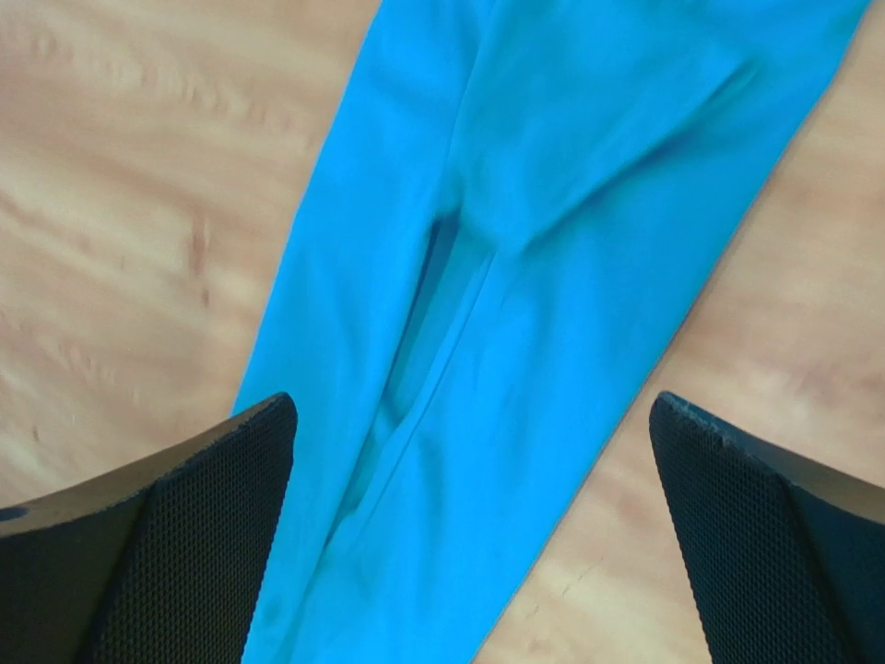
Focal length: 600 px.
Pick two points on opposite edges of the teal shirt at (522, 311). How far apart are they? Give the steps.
Actual size ~ 22.1 cm
Opposite edges: (311, 181), (640, 384)
Apparent size = sqrt((640 - 311)**2 + (384 - 181)**2) = 387 px
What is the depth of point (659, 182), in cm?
29.4
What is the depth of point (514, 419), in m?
0.331
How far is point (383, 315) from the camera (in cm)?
34.8
